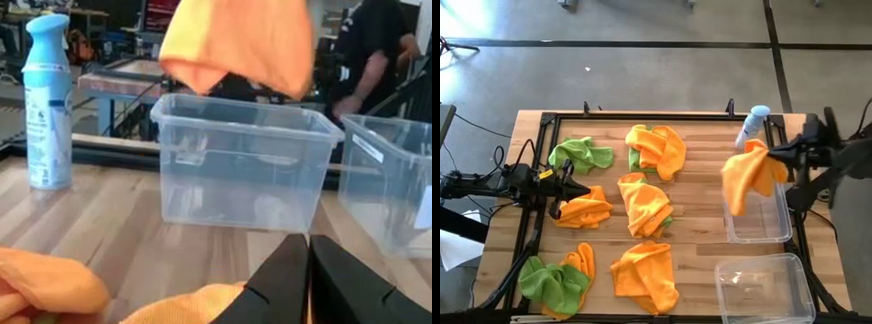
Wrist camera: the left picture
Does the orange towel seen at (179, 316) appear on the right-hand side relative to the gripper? No
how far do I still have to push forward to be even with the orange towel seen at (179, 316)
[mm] 171 mm
